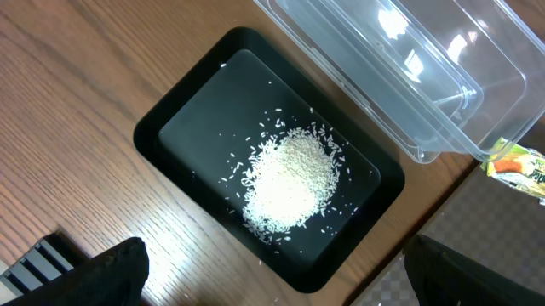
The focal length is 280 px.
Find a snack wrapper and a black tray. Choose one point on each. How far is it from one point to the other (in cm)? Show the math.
Snack wrapper: at (517, 170), depth ≈ 35.9 cm
Black tray: at (243, 83), depth ≈ 34.8 cm
Gap across the image ≈ 37.5 cm
Depth gap = 35.9 − 34.8 = 1.1 cm
Total distance = √(gap across the image² + depth gap²) = √(37.5² + 1.1²) = 37.5 cm
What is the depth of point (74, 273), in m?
0.067
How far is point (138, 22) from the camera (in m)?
0.340
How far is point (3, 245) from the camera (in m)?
0.313
